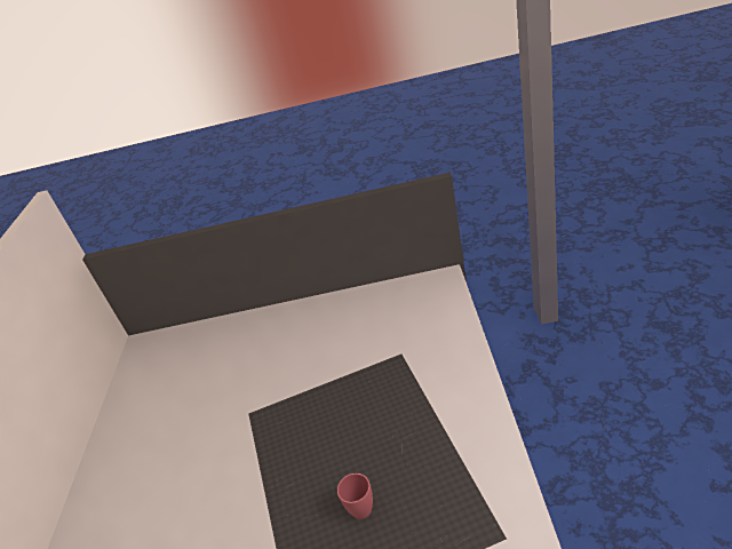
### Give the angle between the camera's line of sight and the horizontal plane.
approx. 35 degrees

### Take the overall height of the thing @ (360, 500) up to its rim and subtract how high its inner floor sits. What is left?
approx. 2.0 inches

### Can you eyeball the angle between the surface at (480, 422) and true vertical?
approx. 90 degrees

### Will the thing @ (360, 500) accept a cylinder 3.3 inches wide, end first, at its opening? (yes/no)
no

